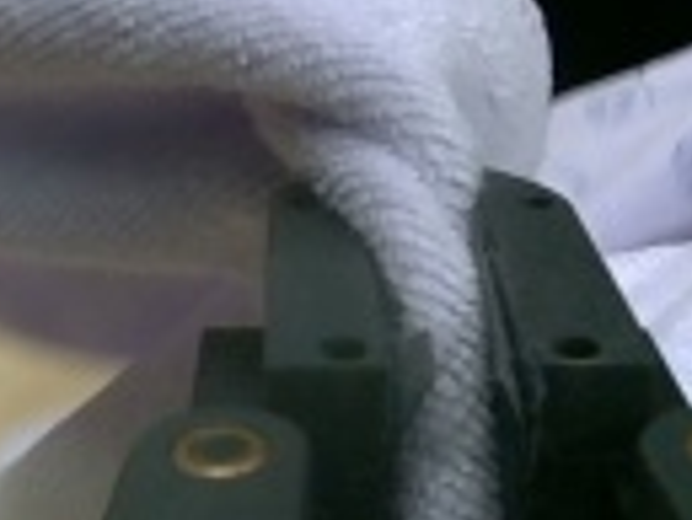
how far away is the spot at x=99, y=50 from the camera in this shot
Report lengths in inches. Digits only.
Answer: 4.5
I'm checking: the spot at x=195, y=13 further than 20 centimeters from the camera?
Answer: No.
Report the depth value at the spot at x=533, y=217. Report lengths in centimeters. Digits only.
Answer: 10.5
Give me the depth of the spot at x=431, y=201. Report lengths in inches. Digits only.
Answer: 4.2
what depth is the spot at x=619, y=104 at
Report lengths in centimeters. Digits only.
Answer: 26.2
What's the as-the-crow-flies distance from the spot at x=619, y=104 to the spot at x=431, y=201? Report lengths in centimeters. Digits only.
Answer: 16.7
